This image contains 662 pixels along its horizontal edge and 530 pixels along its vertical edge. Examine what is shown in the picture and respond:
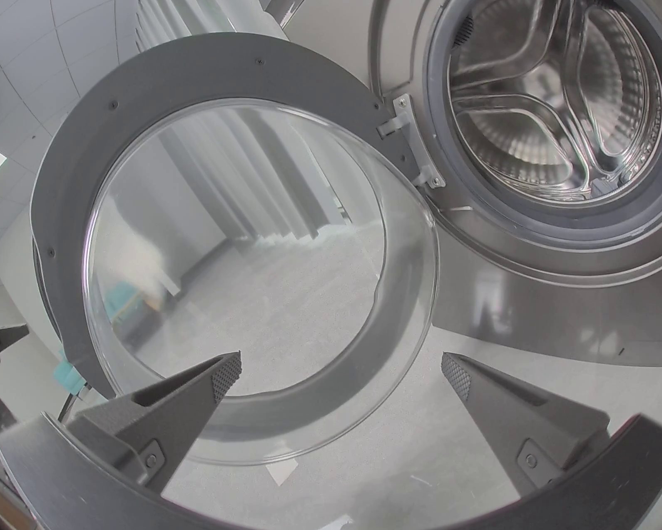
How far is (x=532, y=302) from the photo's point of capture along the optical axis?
0.868 ft

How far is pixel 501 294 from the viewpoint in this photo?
0.303 m

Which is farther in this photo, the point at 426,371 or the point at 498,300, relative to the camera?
the point at 426,371

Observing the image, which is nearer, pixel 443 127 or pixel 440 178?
pixel 443 127

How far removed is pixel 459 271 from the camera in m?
0.335

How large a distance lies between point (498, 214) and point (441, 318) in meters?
0.303

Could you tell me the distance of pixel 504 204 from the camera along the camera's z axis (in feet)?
0.737

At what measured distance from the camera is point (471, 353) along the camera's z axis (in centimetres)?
44.0

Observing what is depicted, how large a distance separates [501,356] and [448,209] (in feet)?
1.228

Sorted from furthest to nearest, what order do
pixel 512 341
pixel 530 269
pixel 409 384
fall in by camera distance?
1. pixel 409 384
2. pixel 512 341
3. pixel 530 269

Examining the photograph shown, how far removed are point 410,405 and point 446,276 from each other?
31.0cm

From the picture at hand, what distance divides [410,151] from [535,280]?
25.7 cm

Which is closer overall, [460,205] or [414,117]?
[414,117]

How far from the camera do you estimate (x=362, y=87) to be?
0.621 feet

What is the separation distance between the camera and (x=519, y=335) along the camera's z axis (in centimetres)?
32.6

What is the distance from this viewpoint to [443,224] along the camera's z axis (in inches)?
11.84

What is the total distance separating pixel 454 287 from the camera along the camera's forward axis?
37.0 centimetres

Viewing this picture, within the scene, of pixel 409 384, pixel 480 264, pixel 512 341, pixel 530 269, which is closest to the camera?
pixel 530 269

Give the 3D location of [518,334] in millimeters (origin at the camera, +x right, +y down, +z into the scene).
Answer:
(356, 141, 327)

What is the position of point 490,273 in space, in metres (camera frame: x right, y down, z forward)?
(0.249, 0.017, 0.292)

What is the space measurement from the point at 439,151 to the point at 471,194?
0.068m

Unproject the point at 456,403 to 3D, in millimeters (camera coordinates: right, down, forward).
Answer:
(262, 299, 380)

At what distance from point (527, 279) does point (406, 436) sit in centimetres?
39.0
